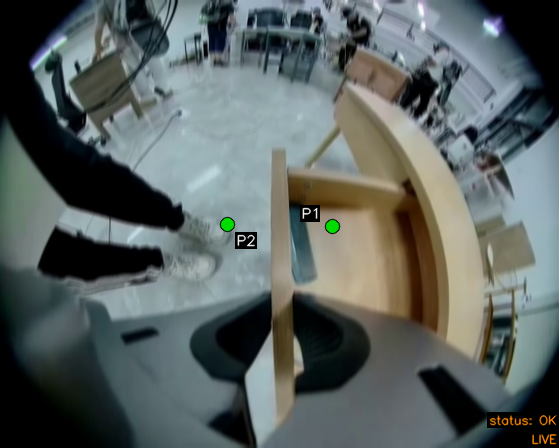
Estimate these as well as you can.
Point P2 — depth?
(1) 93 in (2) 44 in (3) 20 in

(3)

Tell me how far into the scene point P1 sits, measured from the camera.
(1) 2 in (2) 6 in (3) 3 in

(2)

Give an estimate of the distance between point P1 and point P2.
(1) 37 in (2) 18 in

(2)

